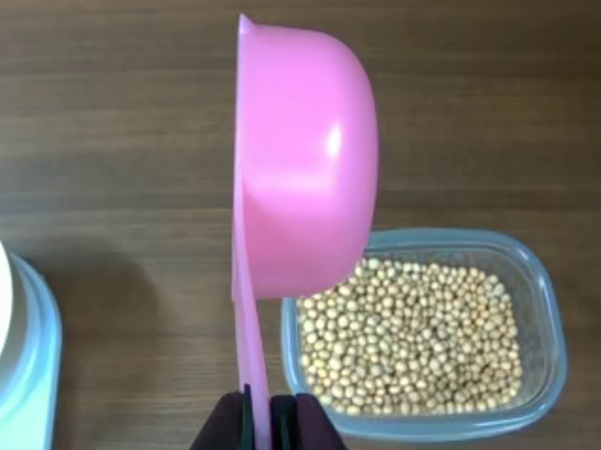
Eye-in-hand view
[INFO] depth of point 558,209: 18.3 inches.
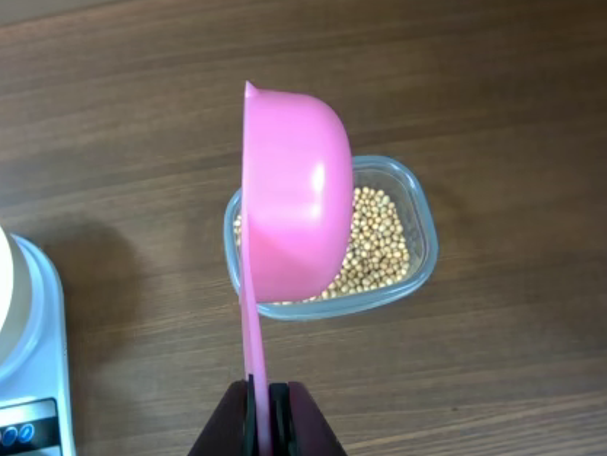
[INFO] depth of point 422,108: 19.2 inches.
